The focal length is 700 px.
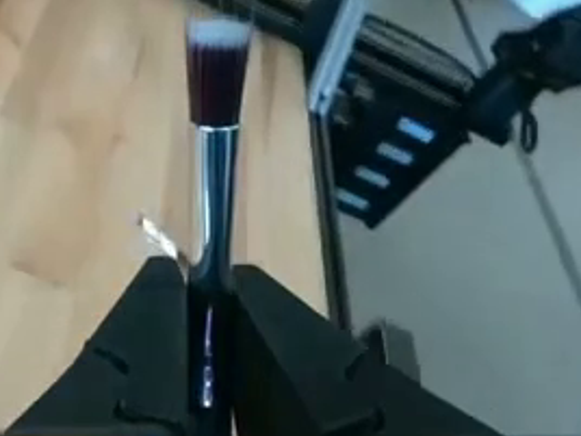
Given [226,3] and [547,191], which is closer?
[226,3]

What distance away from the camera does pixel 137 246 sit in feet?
1.542

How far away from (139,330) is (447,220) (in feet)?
8.166

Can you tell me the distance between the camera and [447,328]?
2.124 metres

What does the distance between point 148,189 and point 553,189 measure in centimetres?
285.3

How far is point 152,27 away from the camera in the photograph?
2.152 feet

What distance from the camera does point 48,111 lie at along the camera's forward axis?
0.502 meters

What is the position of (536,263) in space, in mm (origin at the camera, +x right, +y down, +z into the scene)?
(826, 151, 2649)

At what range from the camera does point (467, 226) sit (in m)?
2.550

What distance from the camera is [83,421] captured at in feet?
0.195

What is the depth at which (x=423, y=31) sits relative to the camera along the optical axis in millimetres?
3458

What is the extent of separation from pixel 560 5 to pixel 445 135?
3969 mm

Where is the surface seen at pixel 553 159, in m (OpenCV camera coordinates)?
(1.119, -0.263, 3.325)

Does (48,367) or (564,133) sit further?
(564,133)

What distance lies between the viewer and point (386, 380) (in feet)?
0.242

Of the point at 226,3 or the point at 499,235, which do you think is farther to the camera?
the point at 499,235

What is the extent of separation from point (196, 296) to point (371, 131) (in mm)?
778
